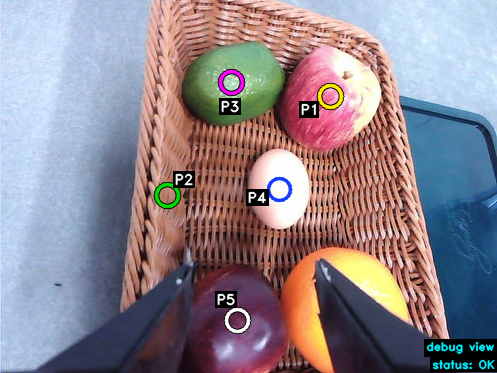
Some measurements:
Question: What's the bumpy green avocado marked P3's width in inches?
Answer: 2.1 in

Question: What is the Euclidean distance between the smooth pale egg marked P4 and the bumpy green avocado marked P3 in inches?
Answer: 3.1 in

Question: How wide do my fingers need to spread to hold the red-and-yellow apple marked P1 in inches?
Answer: 2.7 in

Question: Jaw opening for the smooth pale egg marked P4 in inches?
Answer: 1.7 in

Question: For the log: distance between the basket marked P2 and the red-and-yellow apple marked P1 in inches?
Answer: 5.1 in

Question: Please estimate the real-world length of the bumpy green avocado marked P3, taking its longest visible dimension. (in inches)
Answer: 3.0 in

